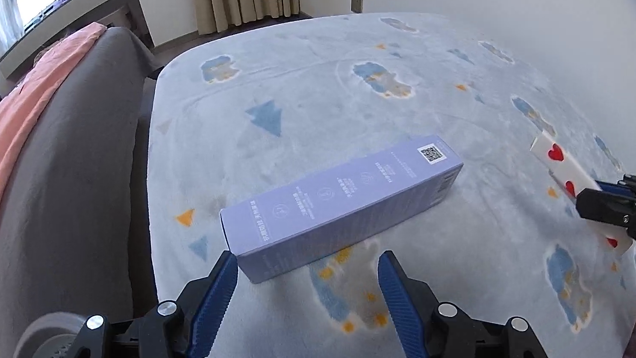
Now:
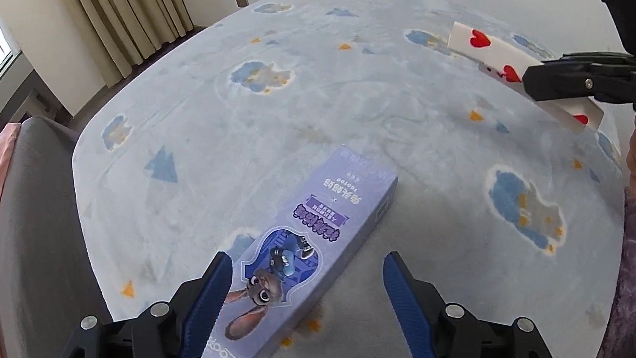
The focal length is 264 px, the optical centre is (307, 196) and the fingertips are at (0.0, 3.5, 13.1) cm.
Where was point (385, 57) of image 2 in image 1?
[493, 111]
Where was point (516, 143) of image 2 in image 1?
[576, 228]
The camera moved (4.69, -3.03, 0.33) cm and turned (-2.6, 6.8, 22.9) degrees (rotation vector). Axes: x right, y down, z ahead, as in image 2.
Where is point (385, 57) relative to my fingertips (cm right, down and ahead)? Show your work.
Same point in image 1: (493, 111)
Lens distortion: too large to triangulate
Depth by eye ≈ 26.3 cm
Right of the camera ≈ 9.0 cm
Down from the camera ≈ -15.9 cm
From the fingertips = (right, down, depth) - fingertips = (9.0, -15.9, 26.3) - (0.0, 3.5, 13.1) = (9.0, -19.4, 13.2) cm
Between the fingers? no
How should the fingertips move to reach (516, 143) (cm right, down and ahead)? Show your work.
Same point in image 1: (576, 228)
Lens distortion: too large to triangulate
Depth by eye ≈ 18.3 cm
Right of the camera ≈ 19.2 cm
Down from the camera ≈ -5.0 cm
From the fingertips = (right, down, depth) - fingertips = (19.2, -5.0, 18.3) - (0.0, 3.5, 13.1) = (19.2, -8.5, 5.2) cm
Between the fingers? no
